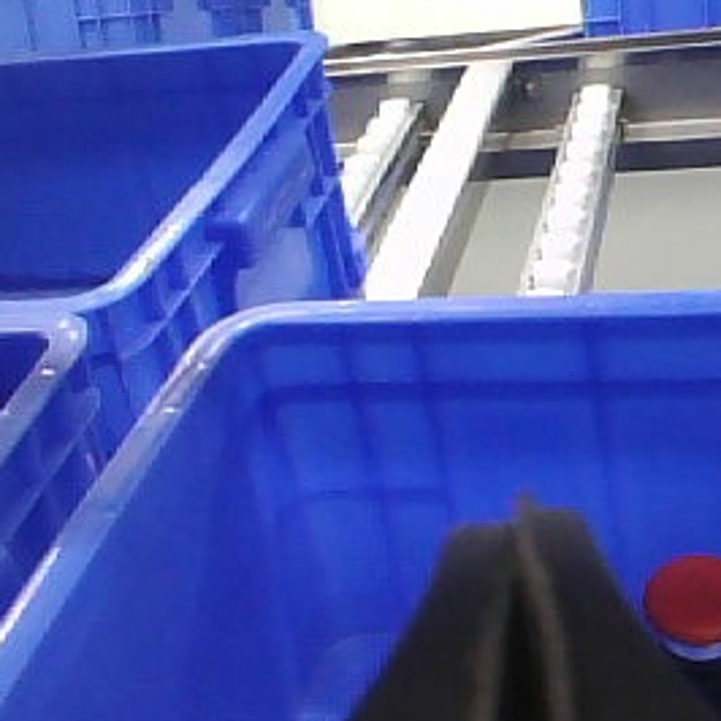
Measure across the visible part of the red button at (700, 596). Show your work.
Actual span ≈ 3.3 cm
Endpoints: (700, 557), (700, 646)
Apparent span = 646 - 557 = 89 px
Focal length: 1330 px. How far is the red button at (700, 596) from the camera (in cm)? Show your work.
Distance = focal length × actual span / apparent span = 1330 × 3.3 / 89 = 49.3 cm
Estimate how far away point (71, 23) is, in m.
1.669
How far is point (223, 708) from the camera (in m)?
0.474
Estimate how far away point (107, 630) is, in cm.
40.0
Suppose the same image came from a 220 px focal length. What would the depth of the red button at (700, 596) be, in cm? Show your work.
Distance = focal length × actual span / apparent span = 220 × 3.3 / 89 = 8.2 cm
